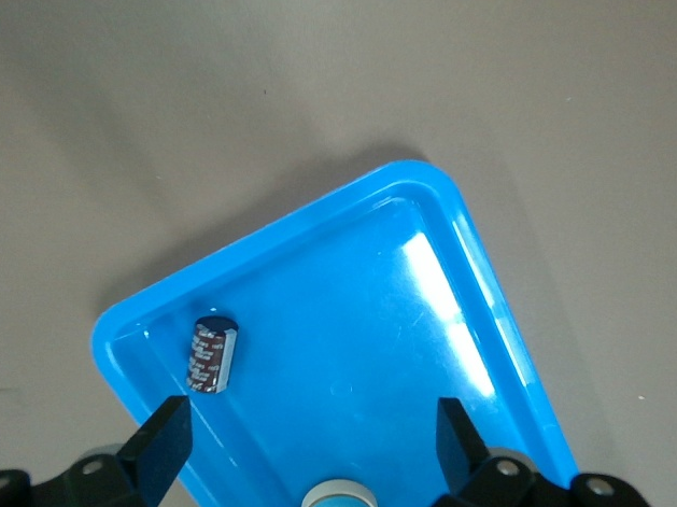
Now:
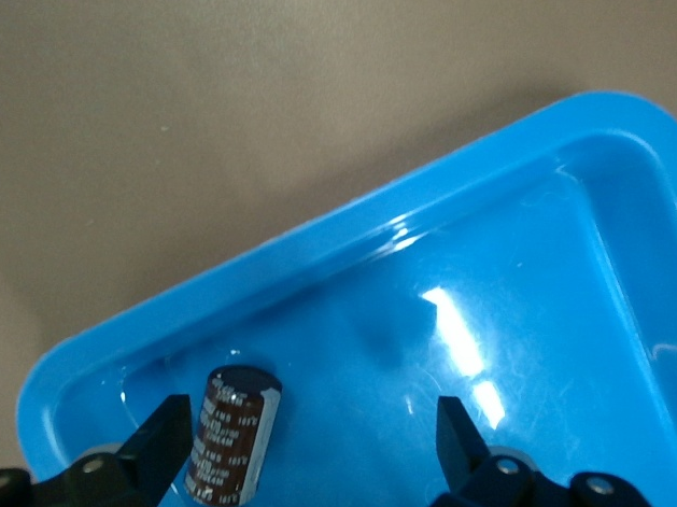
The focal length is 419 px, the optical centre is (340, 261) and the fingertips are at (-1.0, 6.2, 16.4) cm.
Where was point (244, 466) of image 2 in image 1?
[218, 371]
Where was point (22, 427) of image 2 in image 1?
[94, 351]
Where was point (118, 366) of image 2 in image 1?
[144, 318]
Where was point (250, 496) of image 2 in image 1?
[223, 388]
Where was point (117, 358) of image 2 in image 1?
[143, 314]
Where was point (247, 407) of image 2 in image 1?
[216, 339]
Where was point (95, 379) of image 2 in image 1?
[132, 325]
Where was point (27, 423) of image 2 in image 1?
[97, 350]
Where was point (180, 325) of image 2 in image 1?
[177, 296]
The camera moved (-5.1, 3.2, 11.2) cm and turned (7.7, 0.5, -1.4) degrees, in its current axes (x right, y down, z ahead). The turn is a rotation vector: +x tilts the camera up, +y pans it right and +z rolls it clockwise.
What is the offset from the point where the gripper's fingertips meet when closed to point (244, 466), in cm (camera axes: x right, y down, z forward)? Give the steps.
In image 1: (218, 371)
Lens distortion: small
Without the rotation = (218, 371) rotated by (-7.7, -0.5, 1.4) degrees = (205, 431)
Shift in x = 205 − 244 = -39 px
Pixels from centre = 205 − 340 = -135 px
Depth = (focal length × move right − pixels from centre × move ahead) ÷ shift = (419 × (-5.1) − (-135) × 11.2) ÷ (-39) = (-2136.9 − (-1512)) ÷ (-39) = -624.9 ÷ (-39) = 16.0 cm
Right of the camera = (x − centre x) × depth ÷ focal length = (244 − 340) × 16.0 ÷ 419 = -3.7 cm
Down from the camera = (y − centre y) × depth ÷ focal length = (466 − 261) × 16.0 ÷ 419 = 7.8 cm
From the fingertips = (right, down, depth) − fingertips = (-3.7, 7.8, 16.0) − (-1.0, 6.2, 16.4) = (-2.7, 1.6, -0.4) cm
If I closed now, would that point be between the fingertips? maybe
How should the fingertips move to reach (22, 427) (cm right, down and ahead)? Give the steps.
In image 1: (94, 351)
Lens distortion: small
Without the rotation = (94, 351) rotated by (-7.7, -0.5, 1.4) degrees = (77, 406)
Shift in x = 77 − 22 = 55 px
Pixels from centre = 77 − 340 = -263 px
Depth = (focal length × move right − pixels from centre × move ahead) ÷ shift = (419 × (-5.1) − (-263) × 11.2) ÷ 55 = (-2136.9 − (-2945.6)) ÷ 55 = 808.7 ÷ 55 = 14.7 cm
Right of the camera ≈ -11.3 cm
Down from the camera ≈ 5.9 cm
From the fingertips = (right, down, depth) − fingertips = (-11.3, 5.9, 14.7) − (-1.0, 6.2, 16.4) = (-10.3, -0.3, -1.7) cm
If I closed now, would that point be between the fingertips? no
